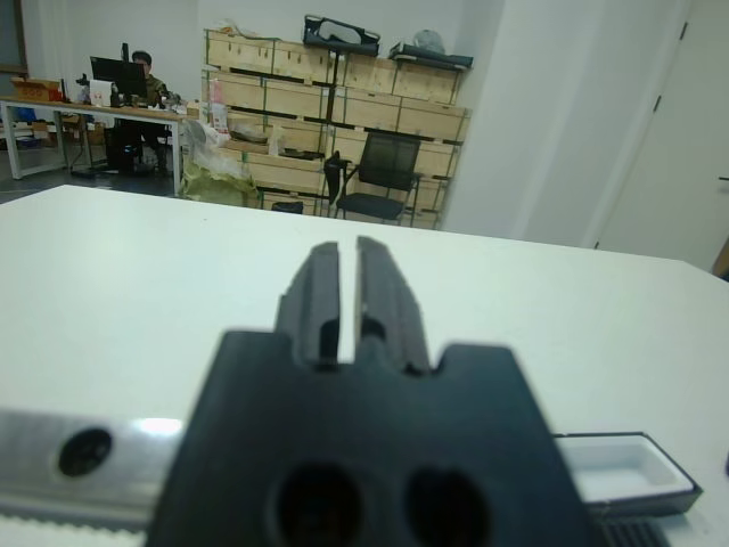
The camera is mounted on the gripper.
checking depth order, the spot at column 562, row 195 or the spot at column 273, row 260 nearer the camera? That's the spot at column 273, row 260.
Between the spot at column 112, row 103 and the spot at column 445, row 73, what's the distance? Just about 9.0ft.
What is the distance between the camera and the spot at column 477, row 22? Estimated at 8.3ft.
